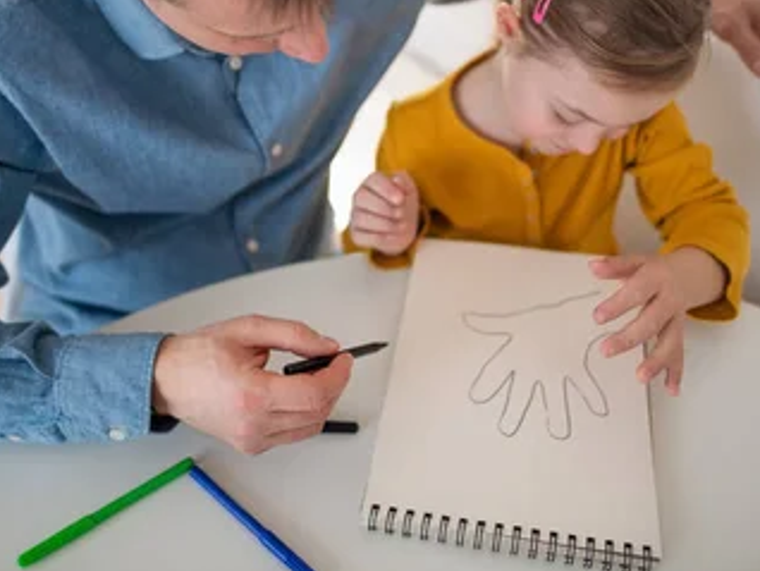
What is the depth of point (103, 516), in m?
0.649
